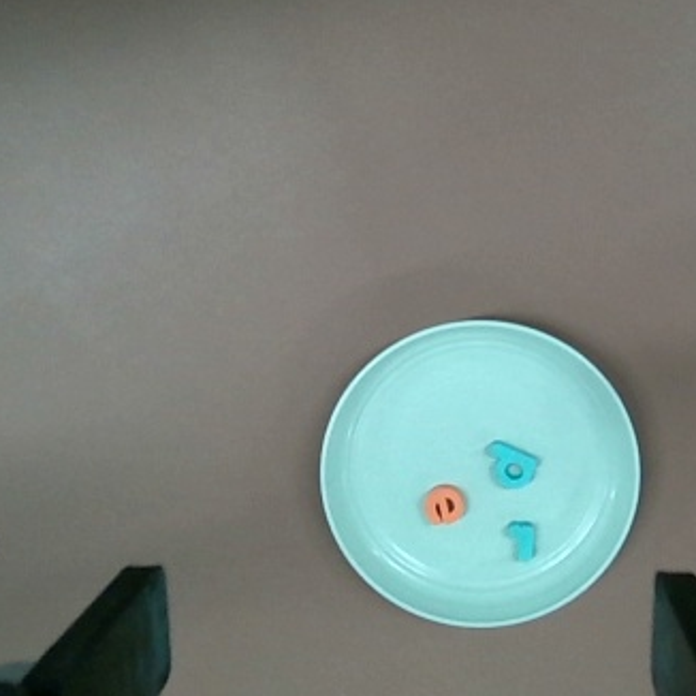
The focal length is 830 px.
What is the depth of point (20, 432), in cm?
54.3
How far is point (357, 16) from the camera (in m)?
0.504
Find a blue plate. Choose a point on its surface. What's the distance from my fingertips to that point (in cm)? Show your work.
Where the fingertips would meet: at (418, 590), depth ≈ 16.4 cm
Blue plate: at (494, 413), depth ≈ 52.8 cm
Ahead = object depth - fingertip depth = 52.8 - 16.4 = 36.4 cm
Right of the fingertips ≈ 2.4 cm
Down from the fingertips ≈ 1.9 cm
Distance = √(ahead² + right² + down²) = √(36.4² + 2.4² + 1.9²) = 36.5 cm
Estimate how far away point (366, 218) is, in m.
0.519
